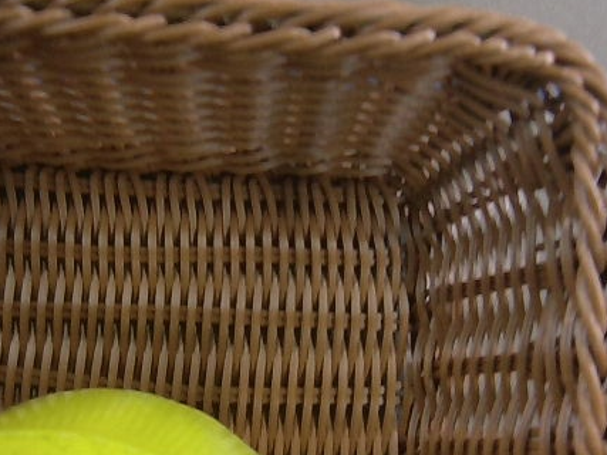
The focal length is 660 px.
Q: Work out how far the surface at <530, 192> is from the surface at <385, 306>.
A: It comes to 0.058m.
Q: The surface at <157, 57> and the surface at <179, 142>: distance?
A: Approximately 0.036m.
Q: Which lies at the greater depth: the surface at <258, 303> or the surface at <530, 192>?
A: The surface at <258, 303>, I'd say.
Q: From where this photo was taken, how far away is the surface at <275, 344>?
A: The depth is 0.212m.
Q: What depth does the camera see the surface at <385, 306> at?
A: Maybe 0.217m.
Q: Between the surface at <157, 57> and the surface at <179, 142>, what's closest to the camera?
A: It looks like the surface at <157, 57> is nearer.
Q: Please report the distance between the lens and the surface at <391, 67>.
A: Depth: 0.179m.
